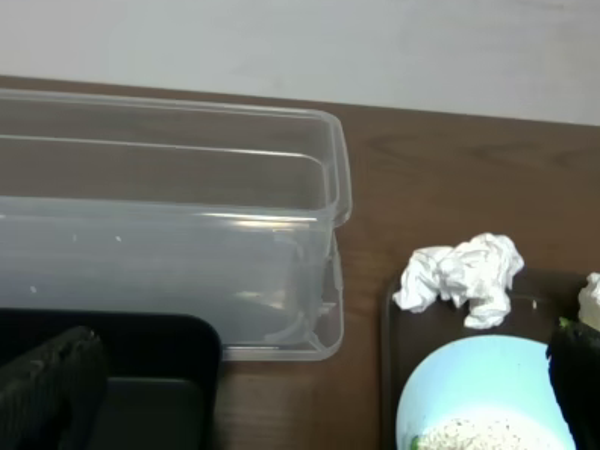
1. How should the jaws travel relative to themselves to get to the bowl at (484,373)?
82 mm to the right; 127 mm down; 111 mm forward
